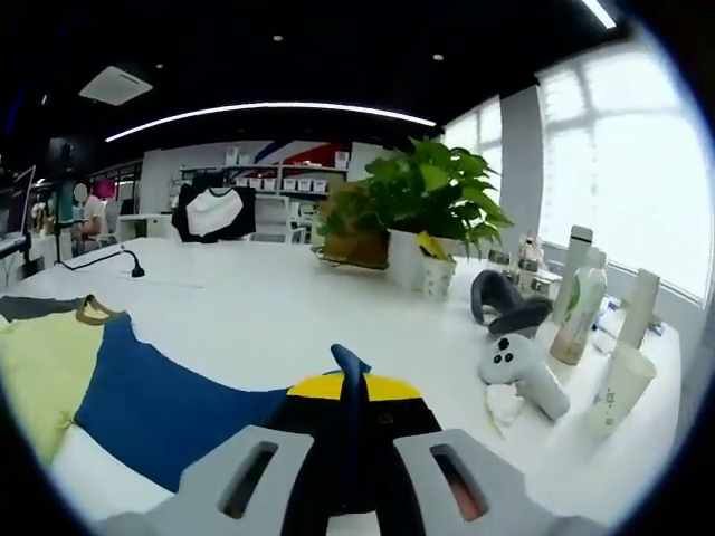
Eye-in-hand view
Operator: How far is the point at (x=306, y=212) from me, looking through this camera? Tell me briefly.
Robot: Somewhere near 3287 millimetres.
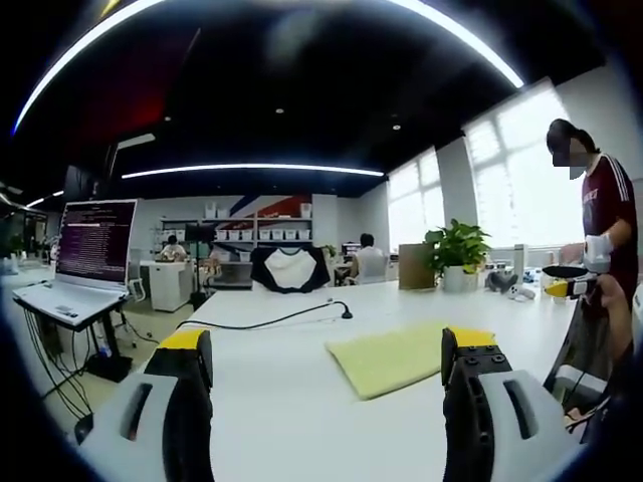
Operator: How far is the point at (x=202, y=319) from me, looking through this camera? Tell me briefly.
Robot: Somewhere near 573 millimetres.
